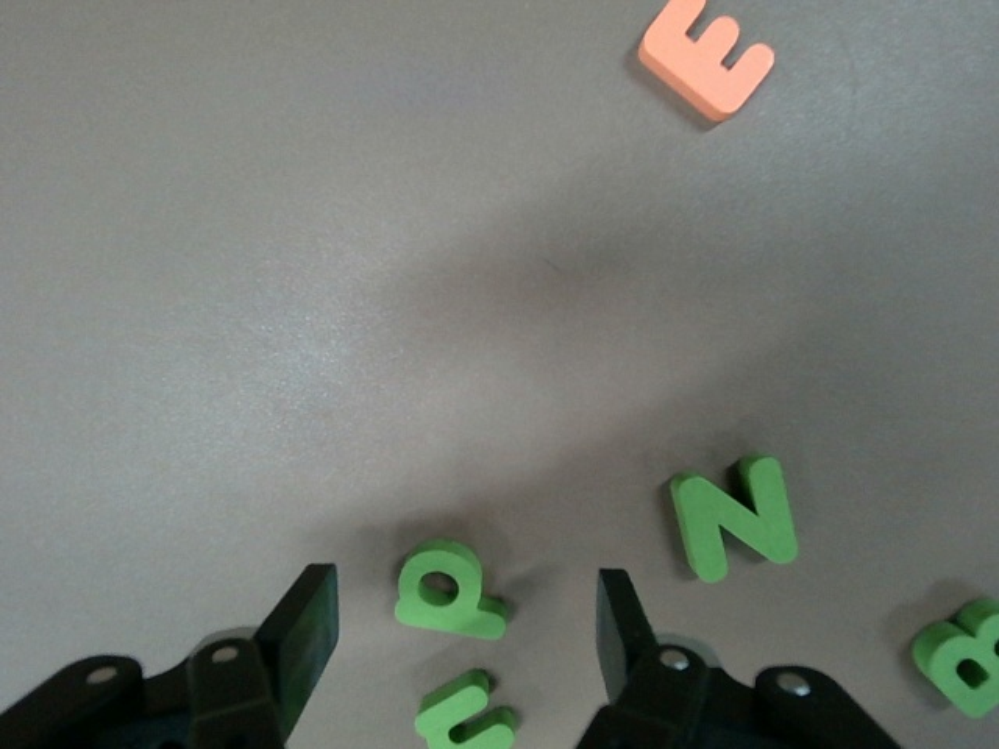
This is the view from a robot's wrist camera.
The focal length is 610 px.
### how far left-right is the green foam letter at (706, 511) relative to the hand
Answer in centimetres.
right by 6.7 centimetres

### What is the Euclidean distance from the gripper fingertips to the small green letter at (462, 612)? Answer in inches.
0.4 inches

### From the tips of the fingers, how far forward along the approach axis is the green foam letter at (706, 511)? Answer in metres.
0.007 metres

